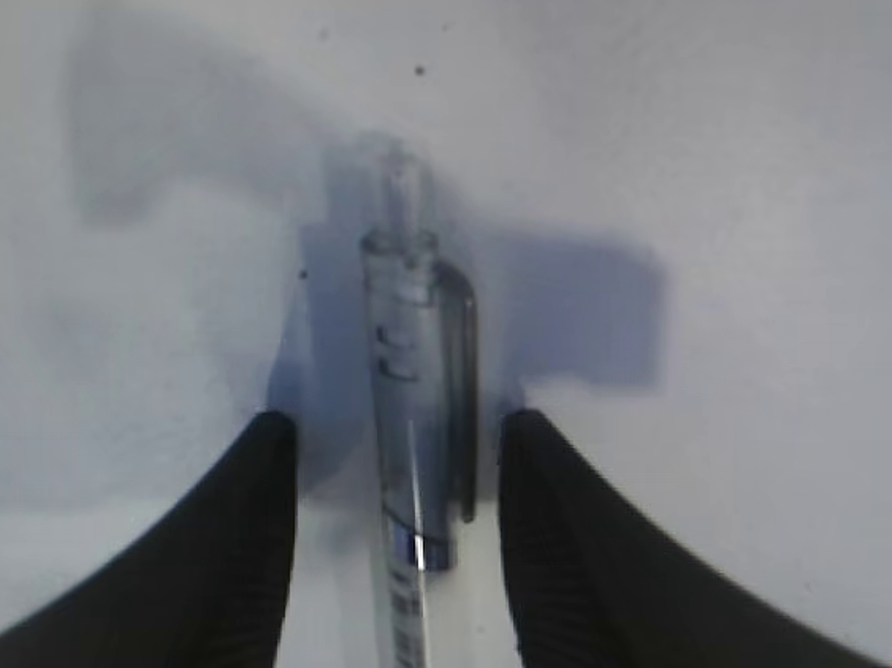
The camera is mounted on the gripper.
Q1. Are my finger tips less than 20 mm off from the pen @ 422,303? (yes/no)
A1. No.

